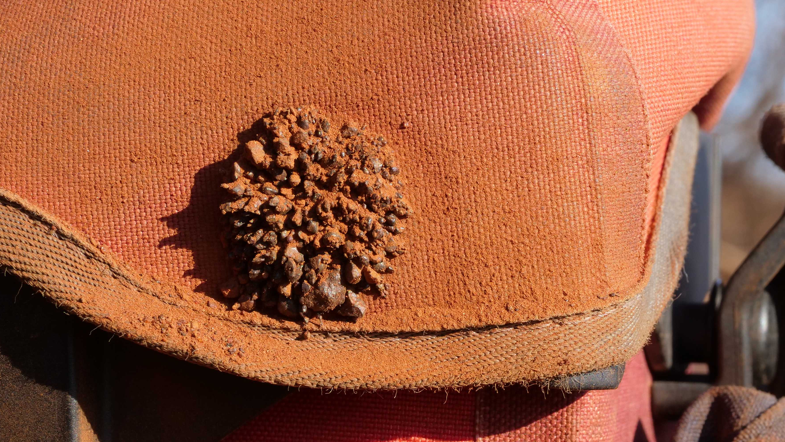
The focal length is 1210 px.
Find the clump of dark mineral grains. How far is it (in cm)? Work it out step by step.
Position in the image: (312, 218)
Edge pixels: (297, 318), (329, 120)
Apparent span = sqrt((329 - 297)^2 + (318 - 120)^2) = 201 px
Physical span: about 3.2 cm
Distance = focal length * physical span / apparent span = 1210 * 3.2 / 201 = 19.3 cm
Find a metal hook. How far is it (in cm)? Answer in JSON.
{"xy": [761, 269], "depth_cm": 25.3}
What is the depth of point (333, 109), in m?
0.20
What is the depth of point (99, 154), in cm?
20.2
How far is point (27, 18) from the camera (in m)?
0.21
